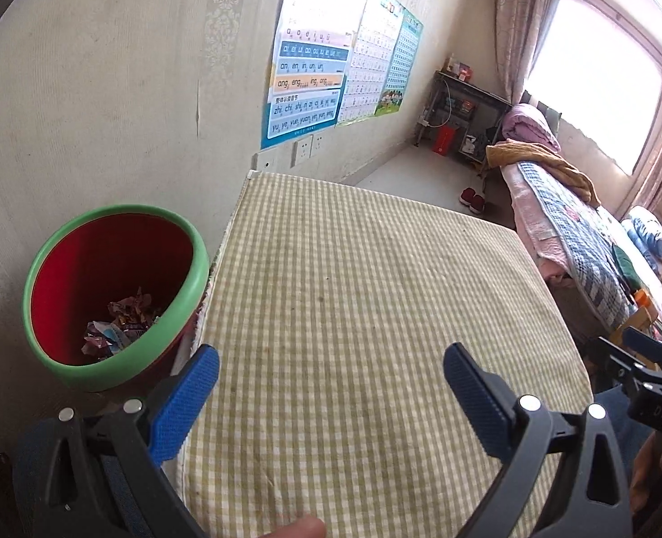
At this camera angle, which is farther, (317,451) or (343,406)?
(343,406)

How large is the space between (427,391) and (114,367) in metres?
0.281

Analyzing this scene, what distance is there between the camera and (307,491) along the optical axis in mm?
159

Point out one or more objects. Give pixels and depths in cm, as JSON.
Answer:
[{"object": "shelf", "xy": [465, 112], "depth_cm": 201.3}, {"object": "table", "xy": [380, 278], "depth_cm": 33.2}]

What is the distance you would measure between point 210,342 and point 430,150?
8.284ft

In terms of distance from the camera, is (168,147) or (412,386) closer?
(412,386)

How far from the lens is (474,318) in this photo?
1.034 feet

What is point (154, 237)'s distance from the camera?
1.059ft

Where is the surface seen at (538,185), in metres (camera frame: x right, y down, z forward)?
(0.775, -0.311, 0.789)

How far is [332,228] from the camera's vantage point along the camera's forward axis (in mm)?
382

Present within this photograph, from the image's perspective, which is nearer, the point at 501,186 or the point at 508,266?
the point at 508,266

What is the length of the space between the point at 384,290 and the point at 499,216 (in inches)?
51.77

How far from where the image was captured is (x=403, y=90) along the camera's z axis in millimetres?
1341

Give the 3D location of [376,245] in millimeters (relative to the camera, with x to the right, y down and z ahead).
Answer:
(62, -32, 374)

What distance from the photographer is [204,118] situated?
44.3 cm

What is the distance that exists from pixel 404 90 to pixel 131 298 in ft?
5.479

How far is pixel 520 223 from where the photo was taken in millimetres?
722

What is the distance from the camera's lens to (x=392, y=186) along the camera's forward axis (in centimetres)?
153.0
